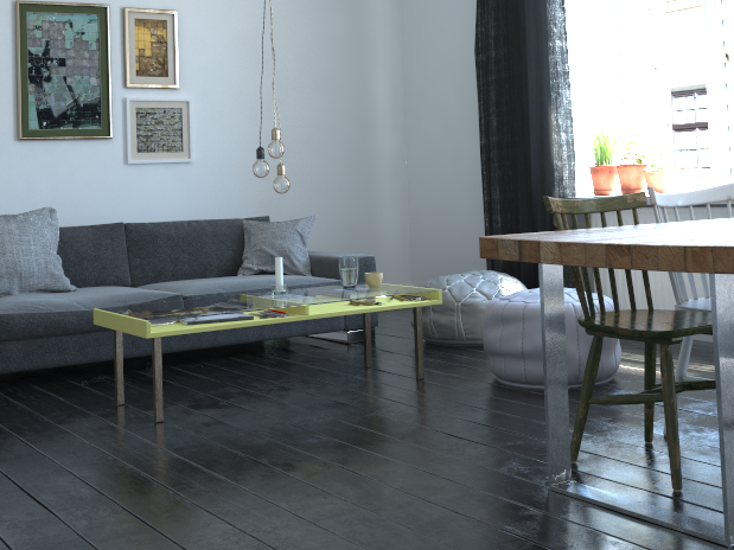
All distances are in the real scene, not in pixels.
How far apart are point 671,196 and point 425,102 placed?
370cm

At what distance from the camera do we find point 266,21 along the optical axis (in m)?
6.80

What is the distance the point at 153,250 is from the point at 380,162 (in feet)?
6.51

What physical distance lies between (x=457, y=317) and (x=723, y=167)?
5.64 feet

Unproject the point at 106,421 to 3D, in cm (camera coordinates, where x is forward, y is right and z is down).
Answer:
(419, -102, 56)

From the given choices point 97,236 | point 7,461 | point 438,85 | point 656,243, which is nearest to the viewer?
point 656,243

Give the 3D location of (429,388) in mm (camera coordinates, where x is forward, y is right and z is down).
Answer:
(4604, 270, 479)

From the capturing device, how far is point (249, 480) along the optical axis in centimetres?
328

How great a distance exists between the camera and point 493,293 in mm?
5627

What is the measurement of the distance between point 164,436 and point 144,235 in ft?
7.70

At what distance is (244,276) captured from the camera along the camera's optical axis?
601cm

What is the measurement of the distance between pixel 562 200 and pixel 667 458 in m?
0.86

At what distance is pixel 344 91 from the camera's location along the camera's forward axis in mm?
7164

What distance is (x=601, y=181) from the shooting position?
6154 millimetres

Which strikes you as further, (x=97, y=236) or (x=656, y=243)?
(x=97, y=236)

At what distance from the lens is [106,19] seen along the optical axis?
6.19m

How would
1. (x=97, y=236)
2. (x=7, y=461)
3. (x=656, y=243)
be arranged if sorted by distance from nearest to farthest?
(x=656, y=243), (x=7, y=461), (x=97, y=236)

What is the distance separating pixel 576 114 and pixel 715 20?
0.99m

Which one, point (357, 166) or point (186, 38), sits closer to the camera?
point (186, 38)

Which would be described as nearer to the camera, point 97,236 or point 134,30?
point 97,236

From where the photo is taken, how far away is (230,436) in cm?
383

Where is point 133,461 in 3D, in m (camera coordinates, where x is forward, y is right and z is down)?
(3.55, -0.77, 0.61)

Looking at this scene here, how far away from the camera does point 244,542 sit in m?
2.73
